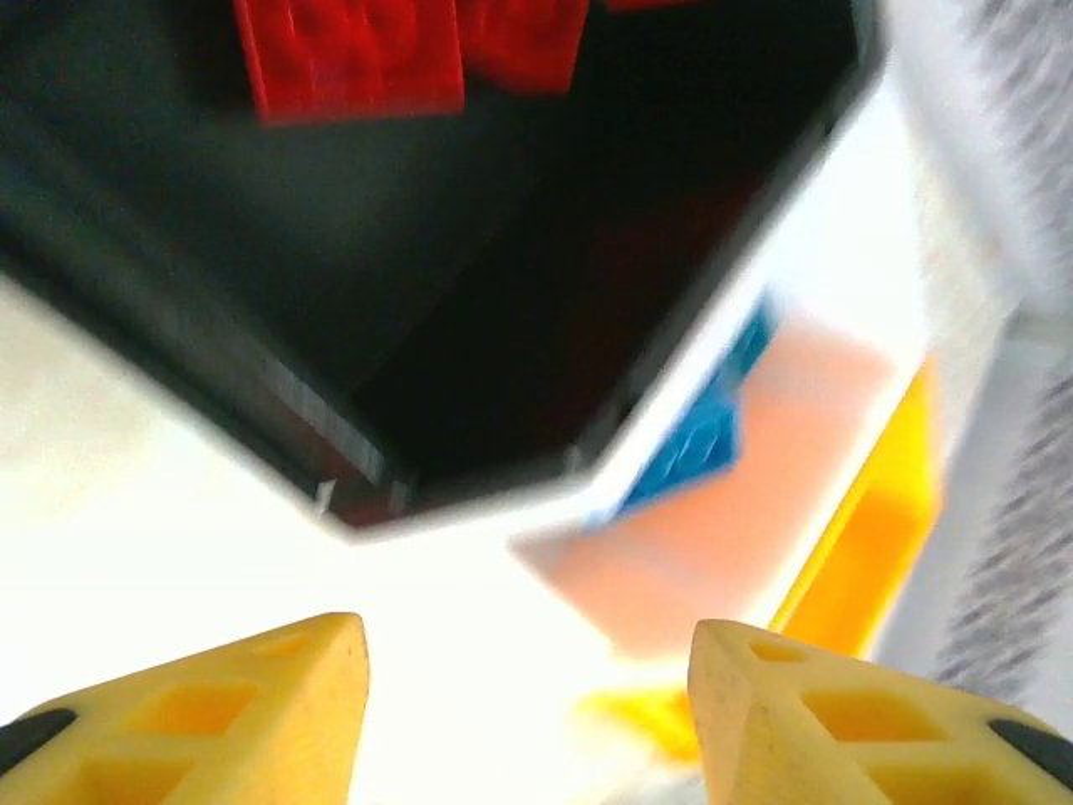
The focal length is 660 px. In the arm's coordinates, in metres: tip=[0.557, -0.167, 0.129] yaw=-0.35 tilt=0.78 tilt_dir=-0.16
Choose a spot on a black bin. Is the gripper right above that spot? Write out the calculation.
Black bin: pixel (168, 319)
Where the gripper would land: (296, 486)
Error right in the picture ≈ -0.022 m
Error up in the picture ≈ 0.041 m
Picture right, in the arm's axes = (cos(yaw), sin(yaw)) = (cos(-0.35), sin(-0.35)) = (0.939, -0.343)
Picture up, in the arm's axes = (-sin(yaw), cos(yaw)) = (0.343, 0.939)
Move = error right × picture right + error up × picture up = -0.022 × (0.939, -0.343) + 0.041 × (0.343, 0.939) = (-0.007, 0.046) m
Goal = tip + move = (0.557, -0.167) + (-0.007, 0.046) = (0.550, -0.121) m
Length of the move = √((-0.007)² + 0.046²) = 0.047 m
Lined up (within 0.02 m)? 0.047 ≥ 0.02, so no
